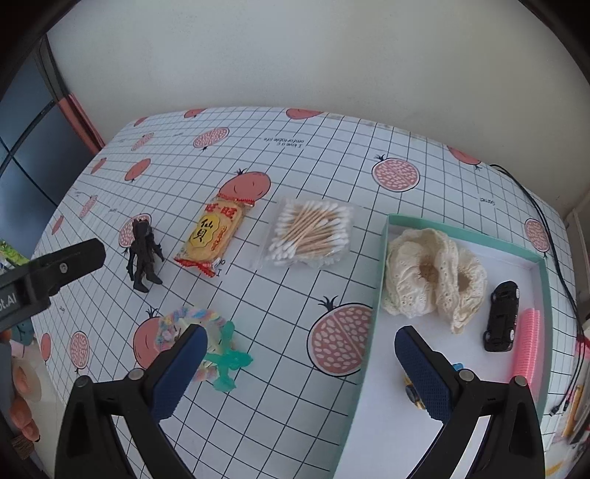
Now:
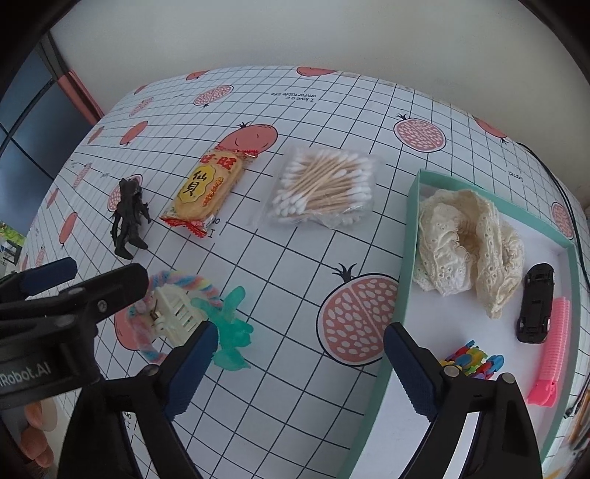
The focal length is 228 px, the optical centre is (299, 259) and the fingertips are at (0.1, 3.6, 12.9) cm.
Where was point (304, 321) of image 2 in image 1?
[297, 342]
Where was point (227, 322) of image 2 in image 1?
[235, 345]
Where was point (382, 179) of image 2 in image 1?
[359, 222]
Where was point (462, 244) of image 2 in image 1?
[424, 275]
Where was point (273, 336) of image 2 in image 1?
[273, 355]
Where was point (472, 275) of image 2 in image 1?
[432, 300]
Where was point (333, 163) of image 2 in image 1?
[317, 213]
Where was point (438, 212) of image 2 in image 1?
[402, 251]
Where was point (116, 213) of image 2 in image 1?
[130, 250]
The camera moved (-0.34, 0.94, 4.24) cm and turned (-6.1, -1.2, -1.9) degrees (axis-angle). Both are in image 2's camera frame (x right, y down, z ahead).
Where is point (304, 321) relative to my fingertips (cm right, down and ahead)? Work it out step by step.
In image 1: (297, 342)
Lens distortion: small
With the camera's turn undone = (297, 342) rotated by (6.1, 1.2, 1.9) degrees = (299, 315)
Disparity in y = 315 - 321 = -6 px, too small to triangulate
Estimated depth: about 15.1 cm
Right of the camera = (x - centre x) * depth / focal length = (304 - 299) * 15.1 / 228 = 0.3 cm
Down from the camera = (y - centre y) * depth / focal length = (321 - 259) * 15.1 / 228 = 4.1 cm
Offset = (right, down, depth) - fingertips = (0.3, 4.1, 15.1) - (0.1, 3.6, 12.9) = (0.2, 0.5, 2.2) cm
Between the fingers? no
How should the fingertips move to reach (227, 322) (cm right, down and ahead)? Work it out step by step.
In image 1: (235, 345)
Lens distortion: too large to triangulate
Estimated depth: about 14.0 cm
Right of the camera: about -4.7 cm
Down from the camera: about 4.2 cm
Offset = (right, down, depth) - fingertips = (-4.7, 4.2, 14.0) - (0.1, 3.6, 12.9) = (-4.8, 0.6, 1.1) cm
Between the fingers? maybe
